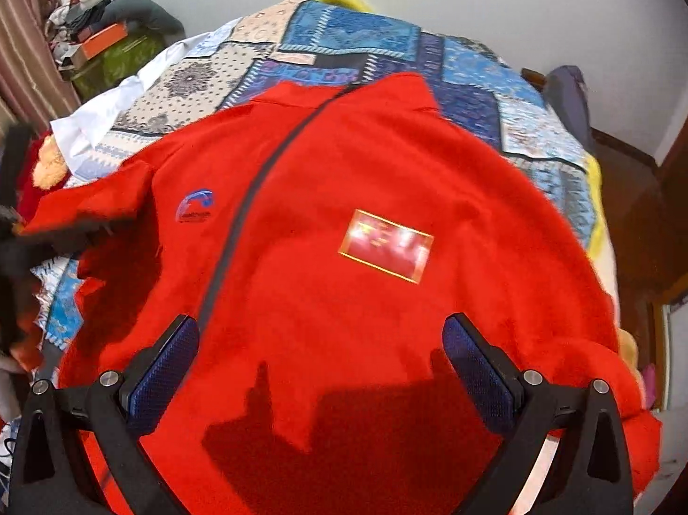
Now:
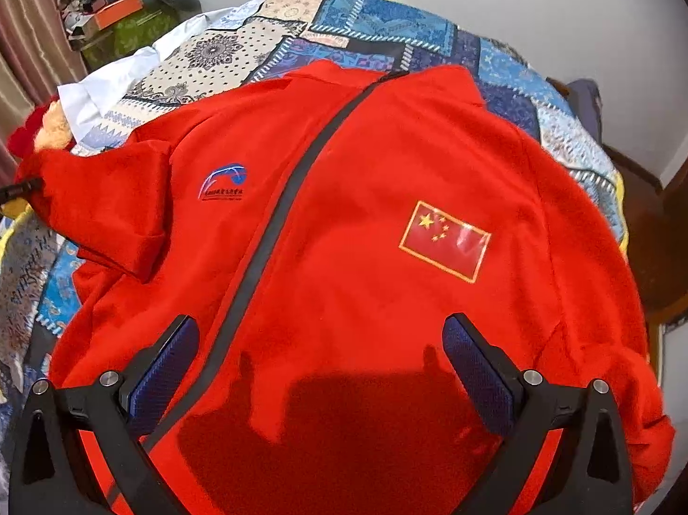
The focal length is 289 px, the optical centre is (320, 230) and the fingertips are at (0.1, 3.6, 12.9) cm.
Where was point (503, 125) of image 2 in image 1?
[446, 128]
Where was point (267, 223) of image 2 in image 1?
[224, 243]
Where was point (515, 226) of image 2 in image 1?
[459, 227]
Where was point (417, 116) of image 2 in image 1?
[362, 130]
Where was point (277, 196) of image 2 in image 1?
[234, 217]
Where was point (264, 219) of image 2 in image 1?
[223, 238]
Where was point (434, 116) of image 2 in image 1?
[378, 128]
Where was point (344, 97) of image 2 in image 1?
[296, 119]
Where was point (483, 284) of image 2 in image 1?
[427, 285]
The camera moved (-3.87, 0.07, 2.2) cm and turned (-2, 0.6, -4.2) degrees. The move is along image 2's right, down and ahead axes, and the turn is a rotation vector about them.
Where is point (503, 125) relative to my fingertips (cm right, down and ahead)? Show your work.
Same point in image 1: (446, 128)
Lens distortion: too large to triangulate
Depth ≈ 19.0 cm
Right of the camera ≈ 15.0 cm
Down from the camera ≈ -8.6 cm
From the fingertips = (right, down, depth) - fingertips = (15.0, -8.6, 19.0) - (0.1, 3.6, 12.9) = (14.9, -12.2, 6.1) cm
Between the fingers? no
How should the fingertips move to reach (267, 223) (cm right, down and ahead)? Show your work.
Same point in image 1: (224, 243)
Lens distortion: too large to triangulate
Depth ≈ 18.9 cm
Right of the camera = (x - centre x) · depth / focal length = (267 - 320) · 18.9 / 289 = -3.5 cm
Down from the camera = (y - centre y) · depth / focal length = (223 - 230) · 18.9 / 289 = -0.5 cm
From the fingertips = (right, down, depth) - fingertips = (-3.5, -0.5, 18.9) - (0.1, 3.6, 12.9) = (-3.6, -4.1, 6.0) cm
Between the fingers? no
